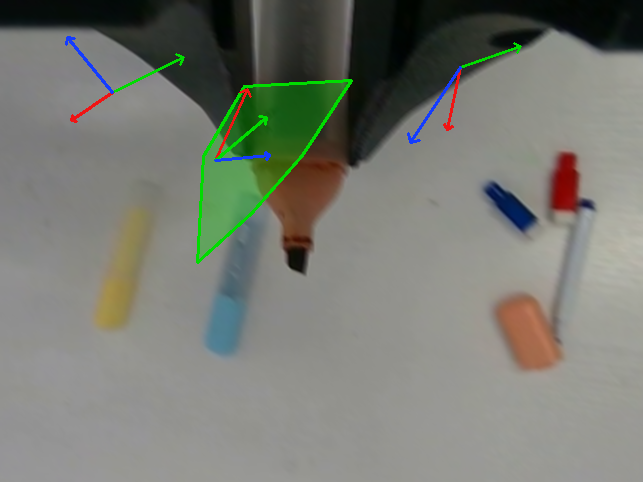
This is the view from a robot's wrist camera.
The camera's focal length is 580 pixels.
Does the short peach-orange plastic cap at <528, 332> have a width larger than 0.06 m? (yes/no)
No.

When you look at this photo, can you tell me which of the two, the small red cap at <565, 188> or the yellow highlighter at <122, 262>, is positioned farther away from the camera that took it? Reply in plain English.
The yellow highlighter is further.

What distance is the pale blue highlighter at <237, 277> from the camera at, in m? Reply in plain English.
About 0.412 m from the camera.

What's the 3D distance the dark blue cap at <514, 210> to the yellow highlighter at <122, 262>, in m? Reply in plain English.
0.290 m or so.

